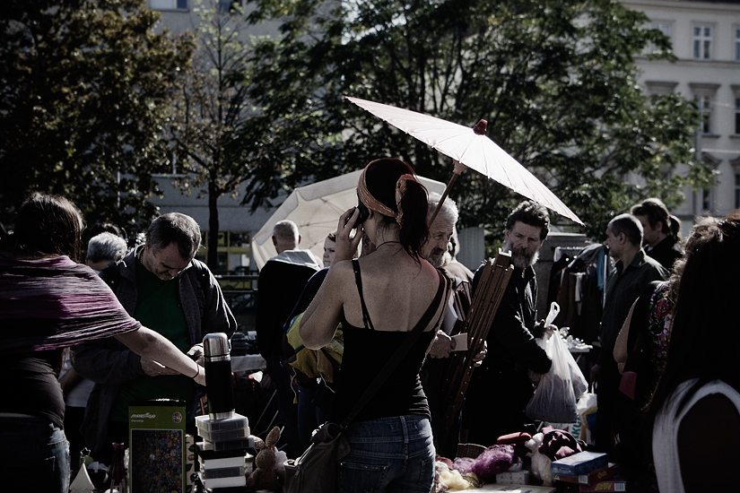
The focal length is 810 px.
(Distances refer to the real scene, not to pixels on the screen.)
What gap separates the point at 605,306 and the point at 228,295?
326 inches

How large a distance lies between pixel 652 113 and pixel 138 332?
1816cm

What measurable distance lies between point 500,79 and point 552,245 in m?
8.57

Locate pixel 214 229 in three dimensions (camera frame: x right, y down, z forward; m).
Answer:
(-4.47, -0.51, 23.57)

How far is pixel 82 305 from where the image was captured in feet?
9.30

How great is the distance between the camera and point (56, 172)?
15.4m

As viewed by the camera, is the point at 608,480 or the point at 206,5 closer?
the point at 608,480

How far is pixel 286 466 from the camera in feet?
10.2

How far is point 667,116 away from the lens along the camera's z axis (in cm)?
1916

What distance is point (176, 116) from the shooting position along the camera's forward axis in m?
23.6

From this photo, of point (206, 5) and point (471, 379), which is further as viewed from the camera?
point (206, 5)

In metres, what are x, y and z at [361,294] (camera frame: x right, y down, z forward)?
(-0.03, 0.15, 2.61)

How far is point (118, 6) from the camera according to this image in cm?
1806

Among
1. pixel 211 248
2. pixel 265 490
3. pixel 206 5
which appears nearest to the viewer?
pixel 265 490

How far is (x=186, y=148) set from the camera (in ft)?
66.6

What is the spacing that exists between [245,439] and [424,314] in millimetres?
884

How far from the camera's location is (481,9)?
17181mm

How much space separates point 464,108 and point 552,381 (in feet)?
45.2

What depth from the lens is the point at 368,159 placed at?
1745 centimetres

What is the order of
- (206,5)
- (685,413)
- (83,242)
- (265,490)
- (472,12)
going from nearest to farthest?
(685,413)
(265,490)
(83,242)
(472,12)
(206,5)

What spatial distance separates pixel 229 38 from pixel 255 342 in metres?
20.6

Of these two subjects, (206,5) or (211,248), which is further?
(206,5)

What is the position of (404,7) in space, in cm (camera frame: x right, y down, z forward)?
(75, -514, 1735)
